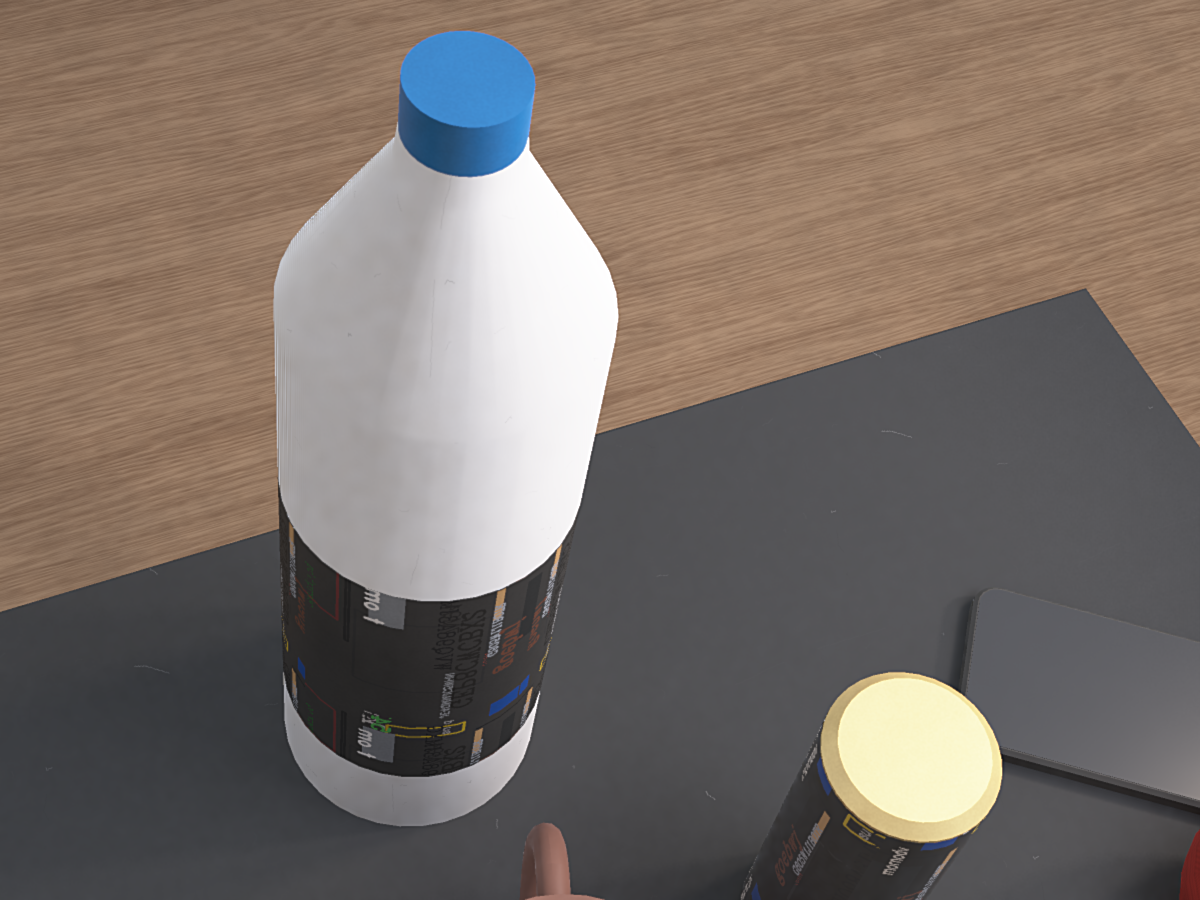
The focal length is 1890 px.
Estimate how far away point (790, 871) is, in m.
0.581
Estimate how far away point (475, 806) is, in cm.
65.3
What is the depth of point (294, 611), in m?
0.569
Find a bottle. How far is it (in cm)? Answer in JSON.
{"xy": [433, 443], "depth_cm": 45.9}
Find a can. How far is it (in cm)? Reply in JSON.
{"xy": [881, 796], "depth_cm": 52.8}
